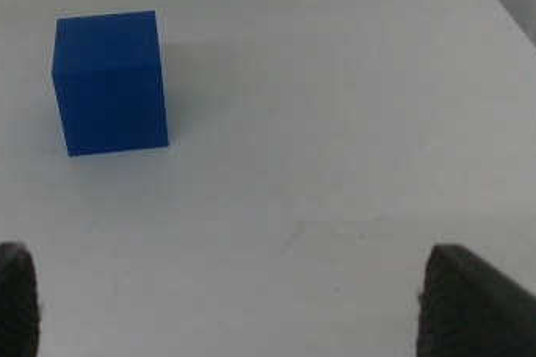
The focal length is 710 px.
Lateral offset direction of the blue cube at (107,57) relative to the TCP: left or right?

Left.

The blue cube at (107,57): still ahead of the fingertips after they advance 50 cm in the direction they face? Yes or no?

No.

